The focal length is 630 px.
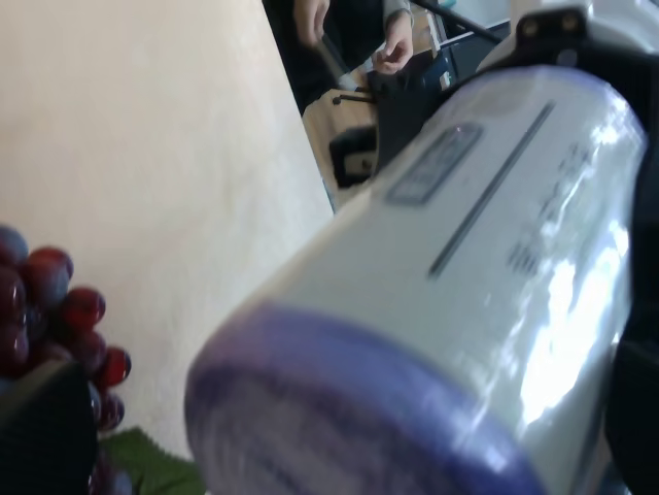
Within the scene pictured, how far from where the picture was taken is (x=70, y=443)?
0.110 meters

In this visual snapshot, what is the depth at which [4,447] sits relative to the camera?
0.297 ft

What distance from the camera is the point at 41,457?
0.101 m

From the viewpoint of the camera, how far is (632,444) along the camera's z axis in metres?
0.113

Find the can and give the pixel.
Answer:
(443, 288)

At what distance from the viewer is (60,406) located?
0.349 feet

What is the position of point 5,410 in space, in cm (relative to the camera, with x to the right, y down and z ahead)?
(-4.9, 2.4, 9.5)

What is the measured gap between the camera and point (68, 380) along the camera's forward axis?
0.110 meters

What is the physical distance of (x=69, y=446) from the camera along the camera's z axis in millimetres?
110

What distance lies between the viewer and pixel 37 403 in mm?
100
